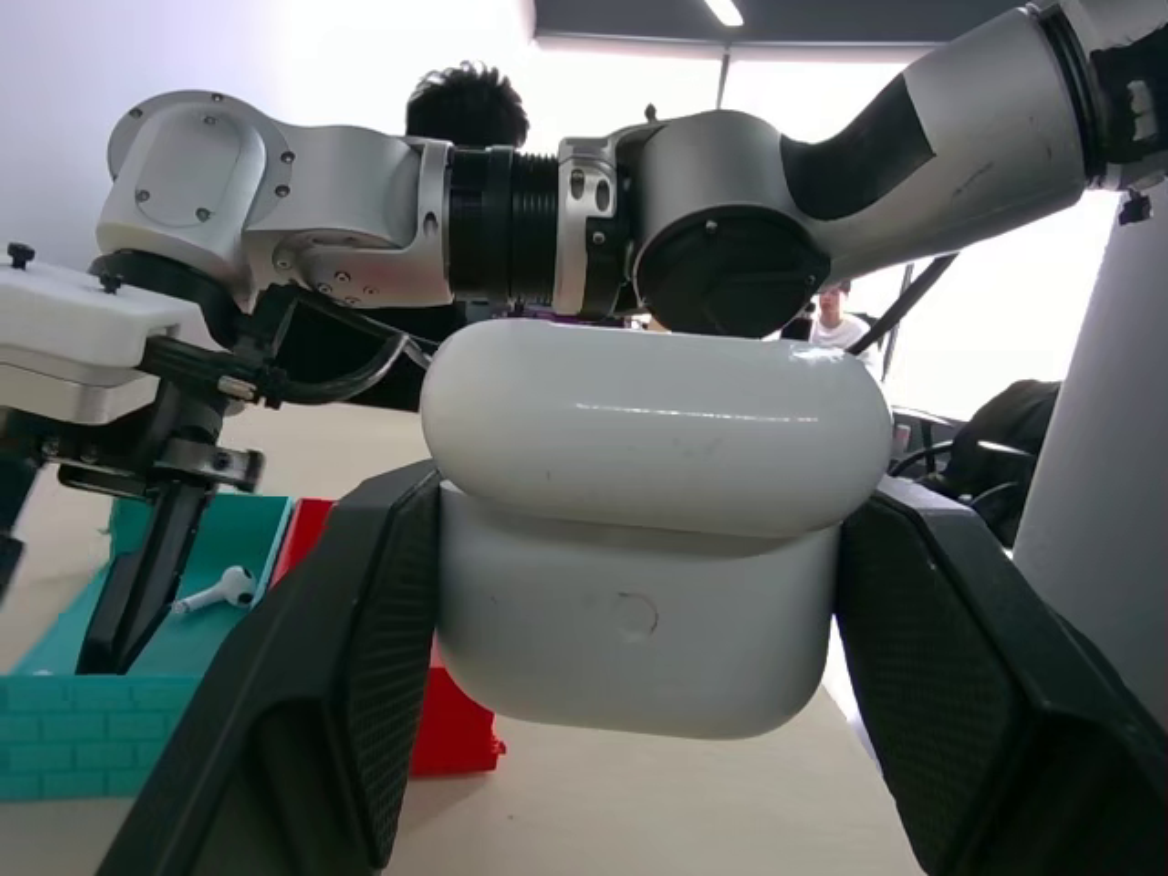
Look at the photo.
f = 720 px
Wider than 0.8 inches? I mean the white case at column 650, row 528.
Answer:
Yes.
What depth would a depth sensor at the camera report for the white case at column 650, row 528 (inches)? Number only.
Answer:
3.2
